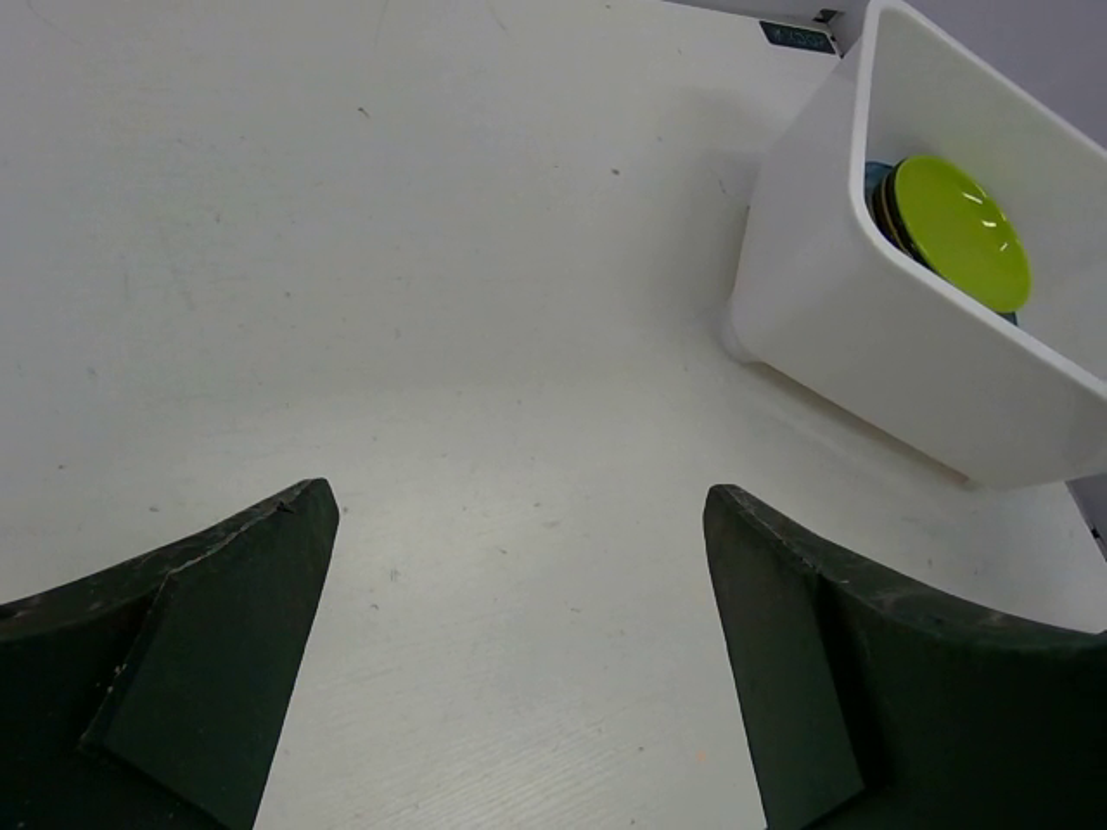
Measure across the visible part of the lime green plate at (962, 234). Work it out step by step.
Physical size ≈ 15.1 cm
Edge pixels: (899, 165), (1024, 301)
Apparent size = √((1024 − 899)² + (301 − 165)²) = 185 px
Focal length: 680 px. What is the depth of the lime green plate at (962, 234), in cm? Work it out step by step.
Depth = focal length × physical size / apparent size = 680 × 15.1 / 185 = 55.5 cm
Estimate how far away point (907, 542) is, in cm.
53.7
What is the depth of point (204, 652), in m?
0.096
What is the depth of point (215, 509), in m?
0.352
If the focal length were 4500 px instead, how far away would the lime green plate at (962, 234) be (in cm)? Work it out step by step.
Depth = focal length × physical size / apparent size = 4500 × 15.1 / 185 = 367.3 cm
